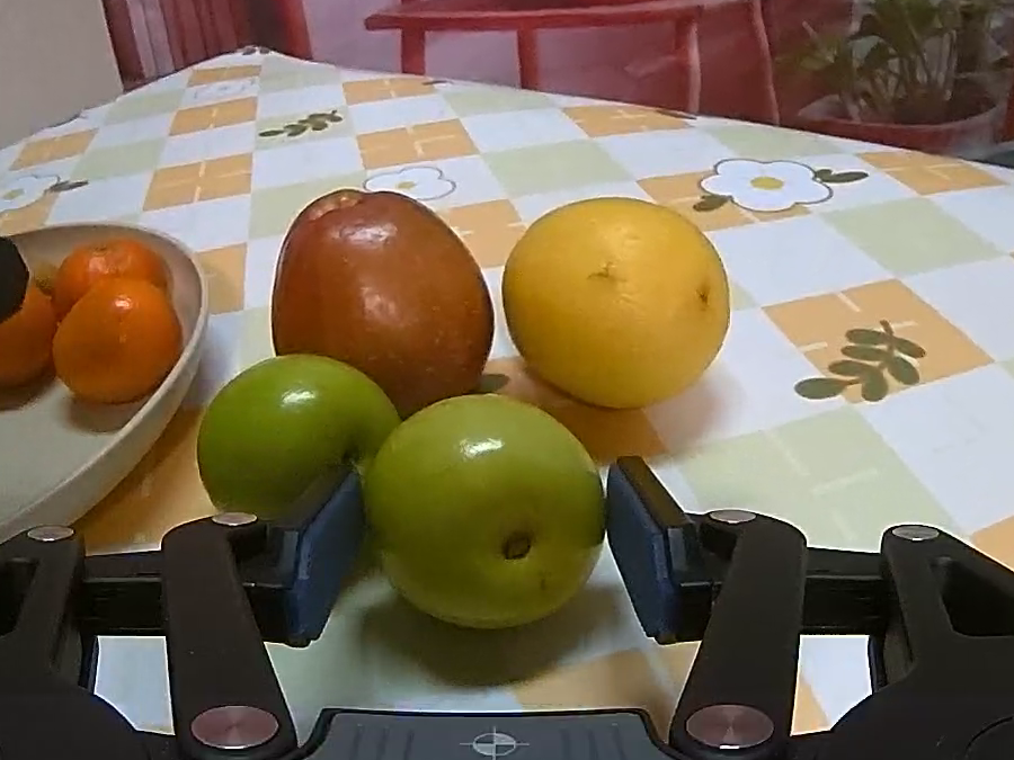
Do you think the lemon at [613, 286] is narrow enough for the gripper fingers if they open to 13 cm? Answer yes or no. yes
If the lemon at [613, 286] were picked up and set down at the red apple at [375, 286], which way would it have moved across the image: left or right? left
